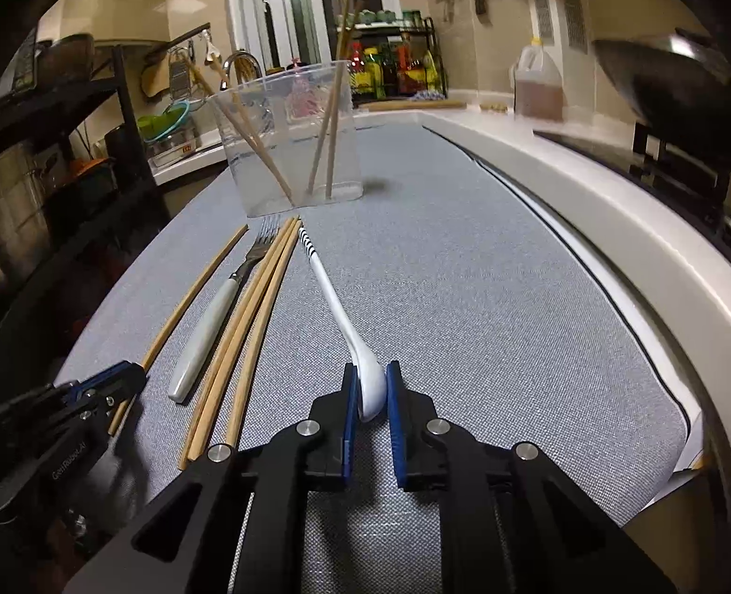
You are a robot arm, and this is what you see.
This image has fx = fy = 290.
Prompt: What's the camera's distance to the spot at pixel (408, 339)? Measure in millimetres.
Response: Its depth is about 148 mm.

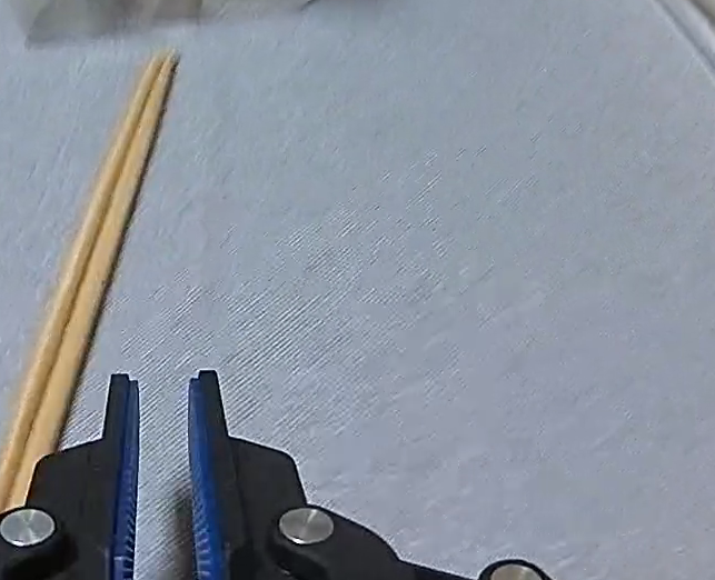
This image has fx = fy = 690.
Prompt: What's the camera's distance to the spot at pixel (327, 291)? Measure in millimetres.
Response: Its depth is about 186 mm.

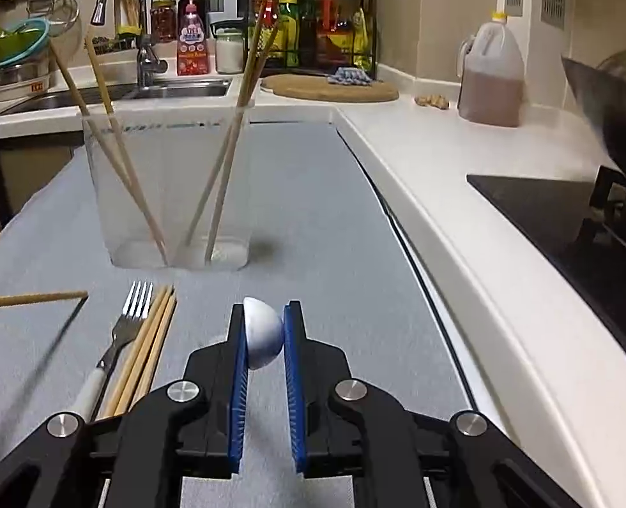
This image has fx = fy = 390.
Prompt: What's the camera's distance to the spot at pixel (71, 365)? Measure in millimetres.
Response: Its depth is about 246 mm.

